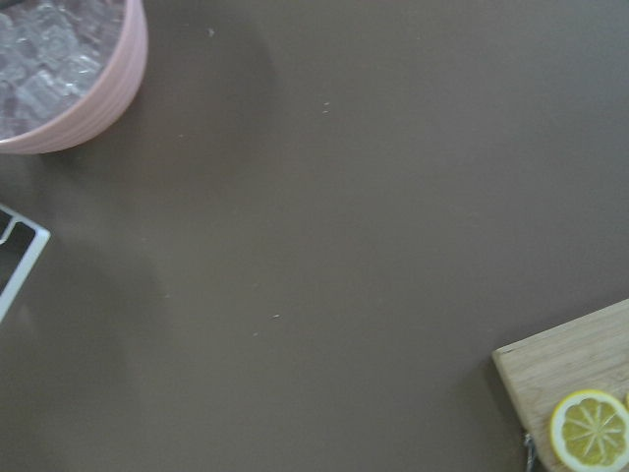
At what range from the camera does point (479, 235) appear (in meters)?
0.363

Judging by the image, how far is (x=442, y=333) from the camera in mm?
354

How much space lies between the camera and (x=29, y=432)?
367 mm

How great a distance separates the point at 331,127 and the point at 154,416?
274 millimetres

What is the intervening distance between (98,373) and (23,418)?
0.237ft

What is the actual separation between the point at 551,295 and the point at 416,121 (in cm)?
17.4

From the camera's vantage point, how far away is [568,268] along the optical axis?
0.355m

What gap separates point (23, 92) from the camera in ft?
1.120

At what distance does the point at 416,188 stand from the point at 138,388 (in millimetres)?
276

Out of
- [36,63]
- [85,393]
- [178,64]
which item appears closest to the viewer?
[36,63]

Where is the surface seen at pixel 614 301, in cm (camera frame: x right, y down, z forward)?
(23.0, 4.8, 34.9)

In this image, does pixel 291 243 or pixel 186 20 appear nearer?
pixel 291 243

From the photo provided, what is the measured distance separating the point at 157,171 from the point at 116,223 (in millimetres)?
56

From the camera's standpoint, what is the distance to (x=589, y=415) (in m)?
0.318

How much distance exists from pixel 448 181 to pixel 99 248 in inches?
11.58

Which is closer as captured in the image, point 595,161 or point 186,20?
point 595,161

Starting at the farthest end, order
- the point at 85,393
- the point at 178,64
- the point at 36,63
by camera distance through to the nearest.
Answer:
1. the point at 178,64
2. the point at 85,393
3. the point at 36,63

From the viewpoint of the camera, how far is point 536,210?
1.190ft

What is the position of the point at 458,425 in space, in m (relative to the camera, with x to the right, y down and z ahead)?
(0.108, 0.141, 0.344)

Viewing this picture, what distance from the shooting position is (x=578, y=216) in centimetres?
36.0

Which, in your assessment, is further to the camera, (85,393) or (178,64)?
(178,64)

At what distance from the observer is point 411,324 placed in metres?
0.357

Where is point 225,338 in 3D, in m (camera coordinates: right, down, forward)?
(-0.071, 0.080, 0.366)
